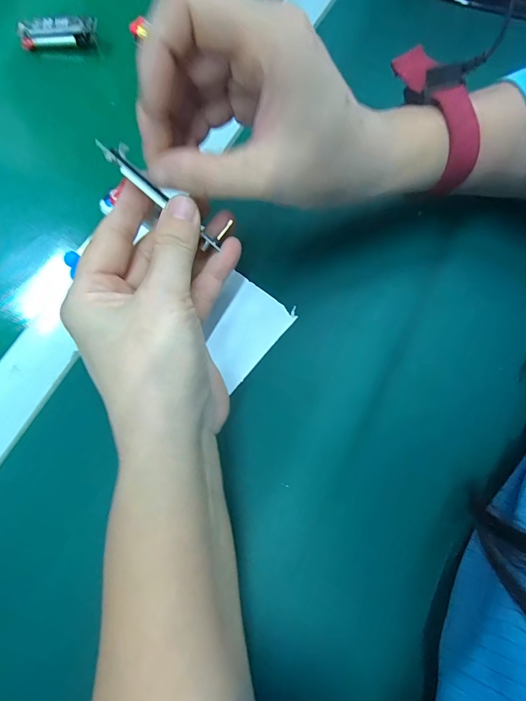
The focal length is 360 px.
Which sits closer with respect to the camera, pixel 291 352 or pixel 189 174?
pixel 189 174

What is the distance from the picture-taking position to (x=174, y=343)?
142 mm

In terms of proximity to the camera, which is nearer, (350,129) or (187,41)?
(187,41)

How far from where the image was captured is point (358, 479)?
9.69 inches

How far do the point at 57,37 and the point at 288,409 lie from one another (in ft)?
1.207

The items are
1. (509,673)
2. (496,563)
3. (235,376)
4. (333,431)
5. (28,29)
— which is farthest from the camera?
(28,29)

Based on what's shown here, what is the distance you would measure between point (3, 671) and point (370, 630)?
0.947 ft

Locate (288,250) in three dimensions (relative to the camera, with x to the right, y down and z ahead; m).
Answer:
(0.018, -0.069, 0.250)

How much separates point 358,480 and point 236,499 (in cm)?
8.6

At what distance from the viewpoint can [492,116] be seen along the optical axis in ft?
0.654

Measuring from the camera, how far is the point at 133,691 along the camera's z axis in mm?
122

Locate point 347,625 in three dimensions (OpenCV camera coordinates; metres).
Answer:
(0.045, 0.149, 0.195)

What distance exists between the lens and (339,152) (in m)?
0.158

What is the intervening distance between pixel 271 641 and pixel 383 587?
0.073m

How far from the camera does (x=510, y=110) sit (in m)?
0.194

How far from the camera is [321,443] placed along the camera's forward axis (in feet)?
0.838

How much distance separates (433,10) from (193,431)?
1.402 feet

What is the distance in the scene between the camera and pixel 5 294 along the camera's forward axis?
1.193 metres

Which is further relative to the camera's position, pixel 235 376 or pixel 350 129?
pixel 235 376

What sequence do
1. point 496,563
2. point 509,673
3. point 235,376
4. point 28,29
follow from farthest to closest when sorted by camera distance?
point 28,29 → point 235,376 → point 496,563 → point 509,673

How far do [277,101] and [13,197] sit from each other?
4.640ft

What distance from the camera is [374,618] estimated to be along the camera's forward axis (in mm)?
201

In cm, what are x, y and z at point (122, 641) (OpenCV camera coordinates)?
(-5.0, 10.4, 12.9)
